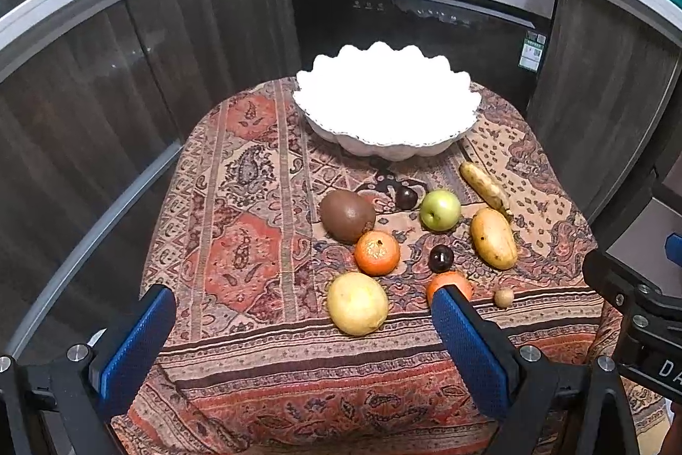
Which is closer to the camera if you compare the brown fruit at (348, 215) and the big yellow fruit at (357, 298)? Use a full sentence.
Comparing the brown fruit at (348, 215) and the big yellow fruit at (357, 298), the smaller distance from the camera belongs to the big yellow fruit.
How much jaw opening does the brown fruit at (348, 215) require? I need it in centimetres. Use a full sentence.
A grasp on the brown fruit at (348, 215) requires a jaw opening of about 5.8 centimetres.
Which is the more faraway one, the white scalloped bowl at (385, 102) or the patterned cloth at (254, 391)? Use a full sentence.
Between the white scalloped bowl at (385, 102) and the patterned cloth at (254, 391), the more distant from the lens is the white scalloped bowl.
